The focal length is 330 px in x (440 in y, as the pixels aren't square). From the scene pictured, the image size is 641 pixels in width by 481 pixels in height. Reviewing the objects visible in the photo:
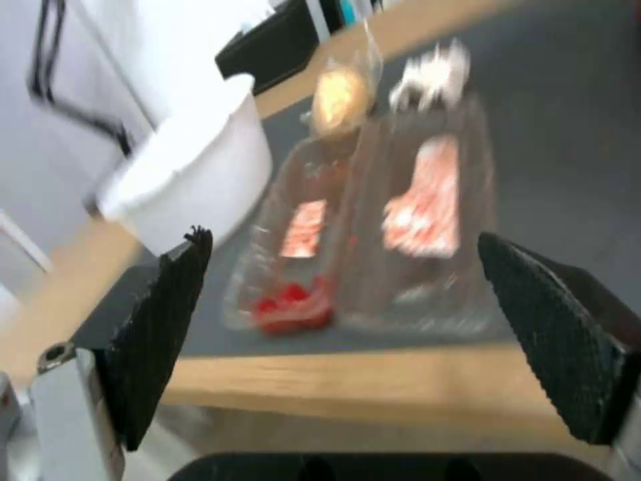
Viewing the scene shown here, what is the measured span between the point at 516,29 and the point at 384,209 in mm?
256

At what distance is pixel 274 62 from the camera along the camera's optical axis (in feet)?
2.353

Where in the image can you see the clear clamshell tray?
[374,234]

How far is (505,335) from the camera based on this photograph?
0.629 feet

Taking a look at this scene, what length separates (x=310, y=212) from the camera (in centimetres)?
33.7

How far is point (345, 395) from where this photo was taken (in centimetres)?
22.2

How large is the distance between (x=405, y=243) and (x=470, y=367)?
0.090 meters

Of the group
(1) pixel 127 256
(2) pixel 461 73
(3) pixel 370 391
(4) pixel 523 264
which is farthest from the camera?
(1) pixel 127 256

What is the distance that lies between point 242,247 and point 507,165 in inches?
11.20

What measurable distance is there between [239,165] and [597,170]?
33.5cm

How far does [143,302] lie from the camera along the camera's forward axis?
8.5 centimetres

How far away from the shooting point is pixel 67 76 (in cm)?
101.9

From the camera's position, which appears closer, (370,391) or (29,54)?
(370,391)

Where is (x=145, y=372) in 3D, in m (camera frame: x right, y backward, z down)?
(-0.045, -0.084, 0.026)

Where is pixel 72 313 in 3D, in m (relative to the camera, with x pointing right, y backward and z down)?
(-0.411, -0.538, 0.094)

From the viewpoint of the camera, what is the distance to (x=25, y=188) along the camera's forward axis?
3.485 ft

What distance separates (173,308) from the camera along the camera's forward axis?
99mm

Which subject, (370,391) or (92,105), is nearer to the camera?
(370,391)
